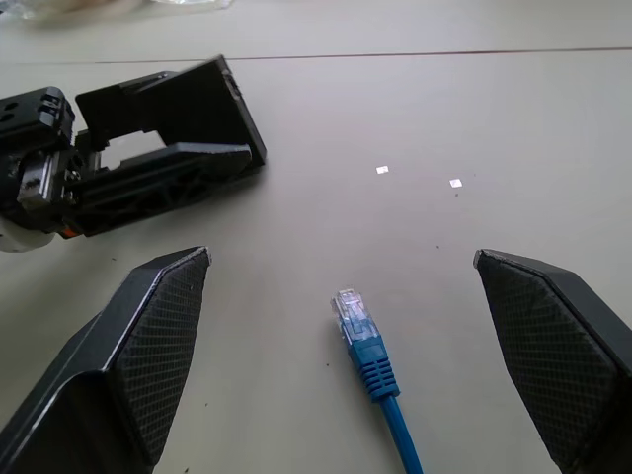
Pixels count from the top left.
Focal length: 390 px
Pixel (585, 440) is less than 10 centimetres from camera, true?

Yep.

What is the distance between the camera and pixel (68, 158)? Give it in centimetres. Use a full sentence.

The z-distance from the camera to pixel (68, 158) is 16.2 centimetres.

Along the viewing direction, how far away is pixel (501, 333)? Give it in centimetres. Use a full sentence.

Measured from the camera, pixel (501, 333) is 8.9 centimetres away.

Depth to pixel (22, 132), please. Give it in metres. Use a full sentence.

The camera is separated from pixel (22, 132) by 0.150 metres.

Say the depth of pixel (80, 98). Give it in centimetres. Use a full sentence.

Pixel (80, 98) is at a depth of 19.4 centimetres.

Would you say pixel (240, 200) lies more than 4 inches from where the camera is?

Yep.

